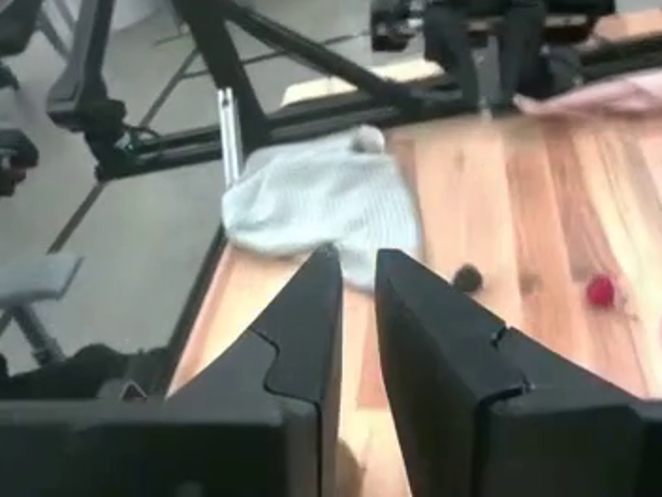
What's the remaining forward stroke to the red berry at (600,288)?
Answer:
Around 32.1 centimeters.
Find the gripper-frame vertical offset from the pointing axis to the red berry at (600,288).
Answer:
Down by 20.2 centimeters.
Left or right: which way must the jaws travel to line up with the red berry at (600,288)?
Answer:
Right.
